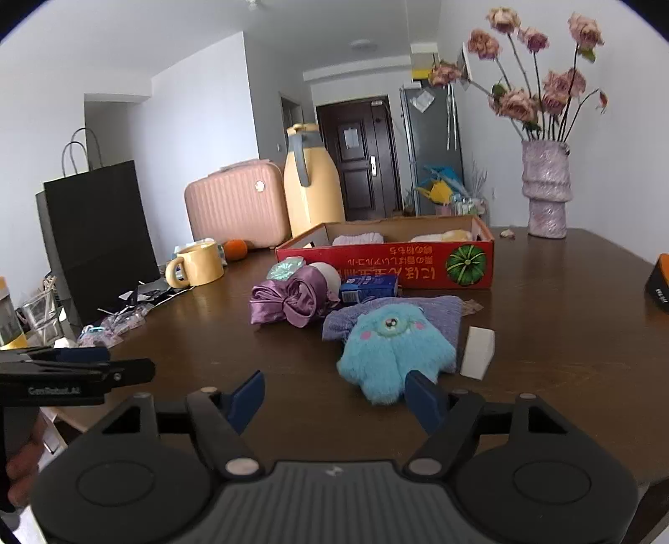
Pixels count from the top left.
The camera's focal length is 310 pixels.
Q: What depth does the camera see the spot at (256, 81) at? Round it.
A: Roughly 2.58 m from the viewpoint.
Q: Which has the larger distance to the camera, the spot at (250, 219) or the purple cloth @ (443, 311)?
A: The spot at (250, 219) is more distant.
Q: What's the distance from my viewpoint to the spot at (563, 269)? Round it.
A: Depth: 0.43 m.
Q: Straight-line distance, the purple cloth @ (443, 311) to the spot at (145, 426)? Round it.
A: 0.28 m or so.
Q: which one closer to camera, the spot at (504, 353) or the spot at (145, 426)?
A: The spot at (145, 426) is nearer the lens.
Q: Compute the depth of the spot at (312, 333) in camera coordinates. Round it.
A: 0.36 m or so.
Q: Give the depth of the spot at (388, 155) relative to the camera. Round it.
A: It's 4.45 m away.
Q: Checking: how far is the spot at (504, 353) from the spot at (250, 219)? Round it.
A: Close to 0.71 m.
